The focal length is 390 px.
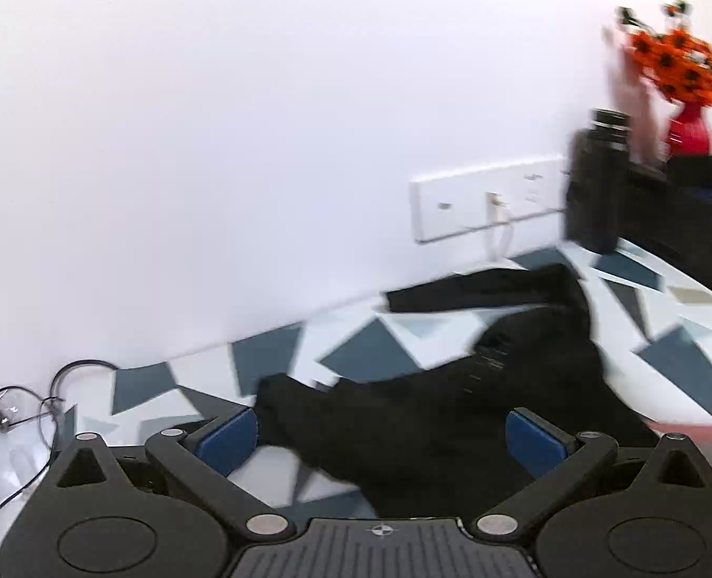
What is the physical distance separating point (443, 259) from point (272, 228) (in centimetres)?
26.2

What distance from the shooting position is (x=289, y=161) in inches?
18.45

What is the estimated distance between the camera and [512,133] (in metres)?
0.547

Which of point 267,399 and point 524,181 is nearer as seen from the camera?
point 267,399

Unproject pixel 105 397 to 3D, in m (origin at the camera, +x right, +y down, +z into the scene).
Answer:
(-0.353, 0.143, 0.460)

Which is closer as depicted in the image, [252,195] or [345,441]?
[345,441]

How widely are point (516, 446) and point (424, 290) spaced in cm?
42.7

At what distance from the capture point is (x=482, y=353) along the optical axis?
16.75 inches

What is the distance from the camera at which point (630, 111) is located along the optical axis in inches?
23.34

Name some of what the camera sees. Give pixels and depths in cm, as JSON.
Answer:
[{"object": "black bottle", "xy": [596, 200], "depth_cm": 56.3}, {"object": "table", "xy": [686, 358], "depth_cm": 35.8}, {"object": "wall sockets", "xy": [485, 205], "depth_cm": 58.2}, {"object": "black long-sleeved garment", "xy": [432, 406], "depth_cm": 36.9}]

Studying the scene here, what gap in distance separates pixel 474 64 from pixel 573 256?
1.166 ft

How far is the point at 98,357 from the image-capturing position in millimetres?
480

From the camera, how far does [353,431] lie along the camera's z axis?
35.6cm

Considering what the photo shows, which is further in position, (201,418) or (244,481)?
(201,418)

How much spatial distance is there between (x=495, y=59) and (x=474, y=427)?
497 mm

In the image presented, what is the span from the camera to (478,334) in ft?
1.516

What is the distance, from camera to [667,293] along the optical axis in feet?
1.564

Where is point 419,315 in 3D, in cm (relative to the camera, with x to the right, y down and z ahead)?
(8.3, 3.5, 52.4)
